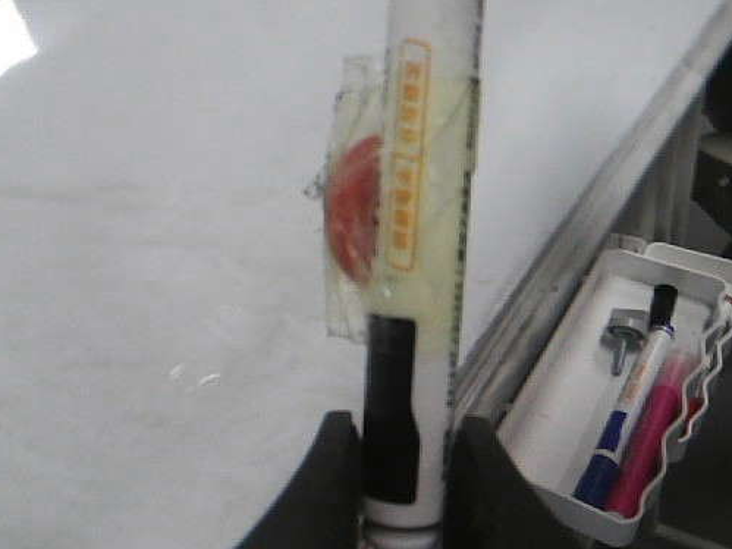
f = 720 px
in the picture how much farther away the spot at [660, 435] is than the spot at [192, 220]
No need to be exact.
19 centimeters

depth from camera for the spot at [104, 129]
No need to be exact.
21 centimeters

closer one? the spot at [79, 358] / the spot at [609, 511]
the spot at [79, 358]

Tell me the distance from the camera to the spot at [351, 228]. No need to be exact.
11 centimeters

